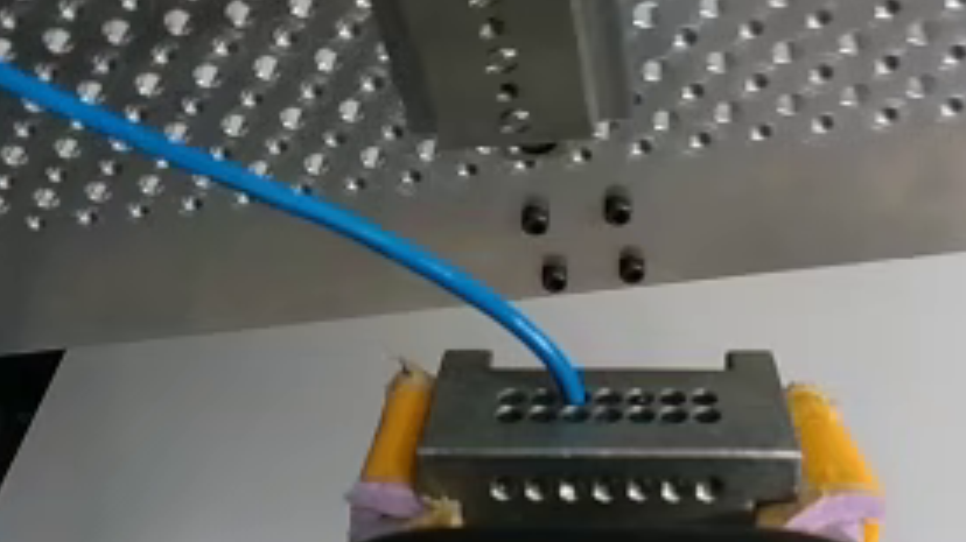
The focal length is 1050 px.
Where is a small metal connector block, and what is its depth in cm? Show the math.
Position in the image: (677, 449)
Edge pixels: (425, 437), (792, 437)
Span in pixels = 792 − 425 = 367 px
Real span ≈ 4.0 cm
Depth = focal length × real span ÷ span in pixels = 1050 × 4.0 ÷ 367 = 11.4 cm
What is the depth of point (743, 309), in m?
0.686
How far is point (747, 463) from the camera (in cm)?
11.1
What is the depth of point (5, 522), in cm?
71.2
